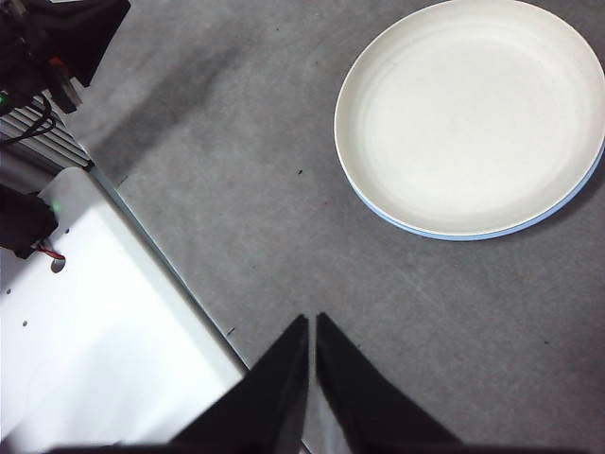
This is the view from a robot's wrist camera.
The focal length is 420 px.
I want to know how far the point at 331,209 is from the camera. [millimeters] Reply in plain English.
The point at 331,209 sits 378 millimeters from the camera.
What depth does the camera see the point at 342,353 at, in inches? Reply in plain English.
The point at 342,353 has a depth from the camera of 3.8 inches.
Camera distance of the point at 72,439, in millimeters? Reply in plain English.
Looking through the camera, the point at 72,439 is about 383 millimeters away.
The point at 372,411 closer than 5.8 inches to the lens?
yes
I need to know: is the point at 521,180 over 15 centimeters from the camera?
yes
